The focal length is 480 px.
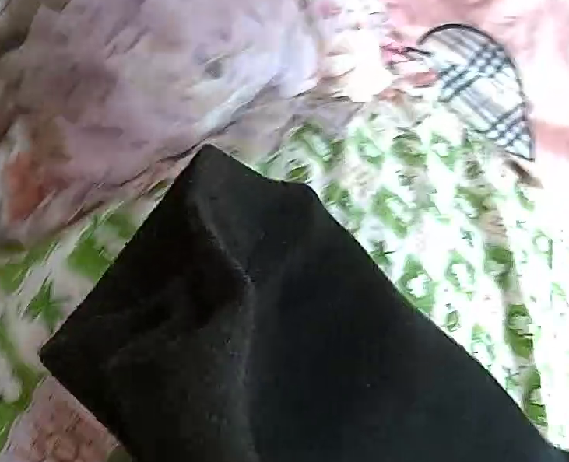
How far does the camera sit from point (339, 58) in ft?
1.309

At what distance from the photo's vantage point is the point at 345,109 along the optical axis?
1.344ft

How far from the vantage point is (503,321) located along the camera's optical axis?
0.393 metres

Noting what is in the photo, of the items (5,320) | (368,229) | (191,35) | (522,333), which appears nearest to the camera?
(5,320)

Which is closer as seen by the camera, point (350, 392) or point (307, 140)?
point (350, 392)

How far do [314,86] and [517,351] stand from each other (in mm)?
279

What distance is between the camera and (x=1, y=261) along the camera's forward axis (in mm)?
183

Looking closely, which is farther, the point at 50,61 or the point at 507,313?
the point at 507,313

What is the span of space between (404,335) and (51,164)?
0.185m

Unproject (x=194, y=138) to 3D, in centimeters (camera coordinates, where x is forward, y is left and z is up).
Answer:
(28.0, 5.1, 5.6)

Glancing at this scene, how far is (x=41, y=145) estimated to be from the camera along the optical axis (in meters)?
0.222

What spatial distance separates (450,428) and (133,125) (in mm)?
204

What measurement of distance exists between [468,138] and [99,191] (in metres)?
0.414

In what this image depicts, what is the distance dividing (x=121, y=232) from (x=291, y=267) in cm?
13.1

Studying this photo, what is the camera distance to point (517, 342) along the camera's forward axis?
0.388 metres

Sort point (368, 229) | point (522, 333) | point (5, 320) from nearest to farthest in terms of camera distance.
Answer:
point (5, 320) → point (368, 229) → point (522, 333)

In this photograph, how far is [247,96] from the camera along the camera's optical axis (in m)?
0.306

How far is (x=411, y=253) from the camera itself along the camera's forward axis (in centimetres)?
36.7

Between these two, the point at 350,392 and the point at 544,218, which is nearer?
the point at 350,392

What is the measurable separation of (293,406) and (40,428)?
0.373ft

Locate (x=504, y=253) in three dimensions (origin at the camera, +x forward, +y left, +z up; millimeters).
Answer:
(430, -212, -11)

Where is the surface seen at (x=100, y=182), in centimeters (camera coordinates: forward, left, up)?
(23.2, 9.2, 2.7)

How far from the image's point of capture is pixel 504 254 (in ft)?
1.407
